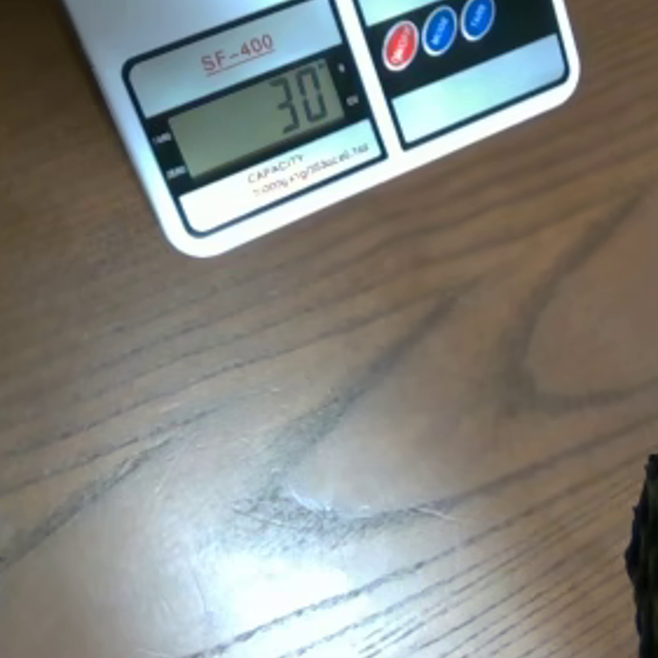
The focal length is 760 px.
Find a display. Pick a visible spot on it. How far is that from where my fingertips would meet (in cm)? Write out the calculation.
Where the fingertips would meet: at (308, 515), depth ≈ 9.5 cm
Display: at (279, 108), depth ≈ 22.9 cm
Forward = object depth − fingertip depth = 22.9 − 9.5 = 13.4 cm
Right of the fingertips ≈ -1.0 cm
Down from the fingertips ≈ -7.5 cm
Distance = √(forward² + right² + down²) = √(13.4² + (-1.0)² + (-7.5)²) = 15.4 cm
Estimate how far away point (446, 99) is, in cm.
24.6
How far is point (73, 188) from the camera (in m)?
0.232
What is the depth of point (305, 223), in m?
0.252
